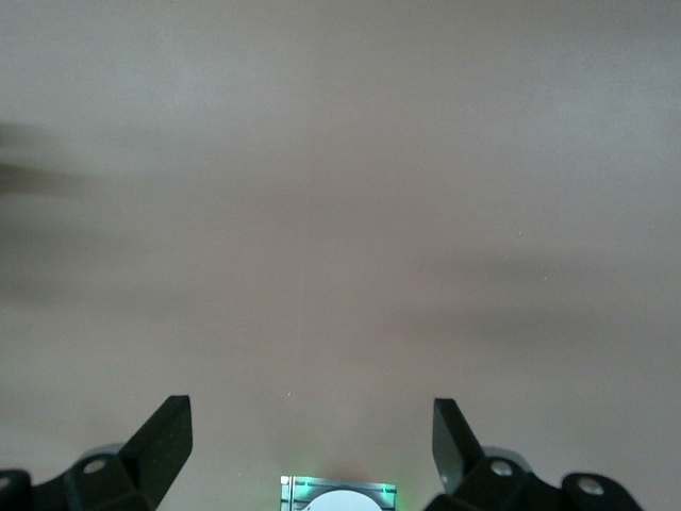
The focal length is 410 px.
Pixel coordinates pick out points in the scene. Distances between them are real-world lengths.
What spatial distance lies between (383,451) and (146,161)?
0.575m

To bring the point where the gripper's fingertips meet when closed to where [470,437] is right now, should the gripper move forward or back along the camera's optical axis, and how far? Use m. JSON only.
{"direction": "back", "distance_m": 0.044}

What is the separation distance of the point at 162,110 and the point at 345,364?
44.7 centimetres

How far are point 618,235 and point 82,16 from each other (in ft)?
2.547

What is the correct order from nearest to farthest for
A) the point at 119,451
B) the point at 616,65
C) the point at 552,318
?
1. the point at 119,451
2. the point at 616,65
3. the point at 552,318

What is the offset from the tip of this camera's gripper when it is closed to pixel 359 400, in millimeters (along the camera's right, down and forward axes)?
(36, 167, 486)

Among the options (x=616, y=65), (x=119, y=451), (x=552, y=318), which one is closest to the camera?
(x=119, y=451)

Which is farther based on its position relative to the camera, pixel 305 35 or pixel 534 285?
pixel 534 285

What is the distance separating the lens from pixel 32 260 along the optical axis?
2.000ft

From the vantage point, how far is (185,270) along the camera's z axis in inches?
23.87

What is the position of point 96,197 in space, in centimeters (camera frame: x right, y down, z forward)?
(-35.3, -8.5, 58.4)

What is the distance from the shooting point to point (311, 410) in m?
0.657

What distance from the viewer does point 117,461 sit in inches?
4.37

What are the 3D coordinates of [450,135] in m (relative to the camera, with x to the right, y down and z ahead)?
(0.143, -0.162, 0.547)

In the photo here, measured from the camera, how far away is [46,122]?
56.0 cm

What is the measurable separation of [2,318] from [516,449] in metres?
0.840

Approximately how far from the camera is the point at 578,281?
59.0 centimetres

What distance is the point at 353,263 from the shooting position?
595 mm

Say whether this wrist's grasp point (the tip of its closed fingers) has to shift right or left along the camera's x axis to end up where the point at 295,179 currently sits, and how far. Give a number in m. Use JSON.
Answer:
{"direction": "left", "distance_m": 0.055}

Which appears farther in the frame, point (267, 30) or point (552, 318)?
point (552, 318)

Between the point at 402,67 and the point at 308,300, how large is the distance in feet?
1.131

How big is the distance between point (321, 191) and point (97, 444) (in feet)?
1.877

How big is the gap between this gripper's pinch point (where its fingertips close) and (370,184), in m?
0.436

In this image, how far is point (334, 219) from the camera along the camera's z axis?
1.903 feet

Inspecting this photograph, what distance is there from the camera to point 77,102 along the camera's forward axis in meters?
0.552

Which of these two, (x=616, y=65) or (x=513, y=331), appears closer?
(x=616, y=65)

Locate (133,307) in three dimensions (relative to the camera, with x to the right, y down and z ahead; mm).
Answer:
(-319, 76, 623)
